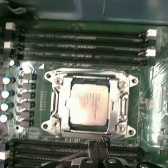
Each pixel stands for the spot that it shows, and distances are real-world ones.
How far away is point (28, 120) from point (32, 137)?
0.070 feet

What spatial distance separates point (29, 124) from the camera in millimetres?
202

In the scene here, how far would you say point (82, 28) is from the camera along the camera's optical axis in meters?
0.206

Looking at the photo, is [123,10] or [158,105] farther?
[158,105]

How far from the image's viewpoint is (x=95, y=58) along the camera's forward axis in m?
0.203

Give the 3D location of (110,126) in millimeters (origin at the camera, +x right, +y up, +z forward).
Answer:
(28, -45, 197)

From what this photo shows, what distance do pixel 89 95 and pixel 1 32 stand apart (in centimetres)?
12.6

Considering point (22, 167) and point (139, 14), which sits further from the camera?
point (22, 167)

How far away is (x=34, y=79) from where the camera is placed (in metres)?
0.208

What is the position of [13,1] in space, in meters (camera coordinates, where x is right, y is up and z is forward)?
(-0.068, 0.079, 0.172)

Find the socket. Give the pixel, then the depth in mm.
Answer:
(90, 102), 198 mm

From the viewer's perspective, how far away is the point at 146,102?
0.203 metres

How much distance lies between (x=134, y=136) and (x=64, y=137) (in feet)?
0.254

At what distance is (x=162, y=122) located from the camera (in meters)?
0.203

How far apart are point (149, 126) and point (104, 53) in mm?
95

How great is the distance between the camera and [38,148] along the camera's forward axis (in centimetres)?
20.7

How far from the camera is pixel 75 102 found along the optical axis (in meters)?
0.199
